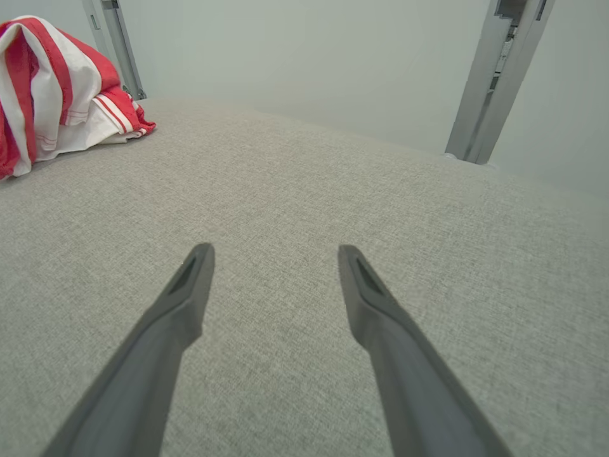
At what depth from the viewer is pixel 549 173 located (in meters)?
0.561

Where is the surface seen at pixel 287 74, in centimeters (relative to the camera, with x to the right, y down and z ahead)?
(-3.9, -34.5, 70.1)

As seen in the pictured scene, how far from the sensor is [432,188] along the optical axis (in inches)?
11.23

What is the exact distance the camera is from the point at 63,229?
23.4 cm

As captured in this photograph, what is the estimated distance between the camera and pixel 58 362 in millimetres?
156

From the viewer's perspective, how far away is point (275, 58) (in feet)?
2.280

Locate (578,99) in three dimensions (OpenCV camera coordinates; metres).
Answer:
(0.397, -0.188, 0.491)

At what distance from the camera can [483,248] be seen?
0.732 ft

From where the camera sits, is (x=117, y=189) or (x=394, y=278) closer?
(x=394, y=278)

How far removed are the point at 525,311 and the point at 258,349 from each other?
0.147m

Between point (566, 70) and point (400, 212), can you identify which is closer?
point (400, 212)

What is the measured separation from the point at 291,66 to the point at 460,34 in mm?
326

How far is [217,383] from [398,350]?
11.2 cm

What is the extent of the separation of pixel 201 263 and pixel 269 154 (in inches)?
9.88

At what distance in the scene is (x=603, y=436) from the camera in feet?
0.455

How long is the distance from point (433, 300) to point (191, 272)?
14.7cm

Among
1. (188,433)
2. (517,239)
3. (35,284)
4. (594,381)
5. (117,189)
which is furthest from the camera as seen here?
(117,189)

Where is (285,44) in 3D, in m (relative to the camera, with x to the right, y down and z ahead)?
(-0.041, -0.394, 0.666)

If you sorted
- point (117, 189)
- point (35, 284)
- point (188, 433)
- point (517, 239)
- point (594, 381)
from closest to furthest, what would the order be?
1. point (188, 433)
2. point (594, 381)
3. point (35, 284)
4. point (517, 239)
5. point (117, 189)

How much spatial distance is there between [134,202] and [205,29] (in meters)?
0.684

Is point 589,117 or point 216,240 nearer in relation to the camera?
point 216,240

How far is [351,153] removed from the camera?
337 millimetres

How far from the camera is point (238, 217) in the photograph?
0.798 feet
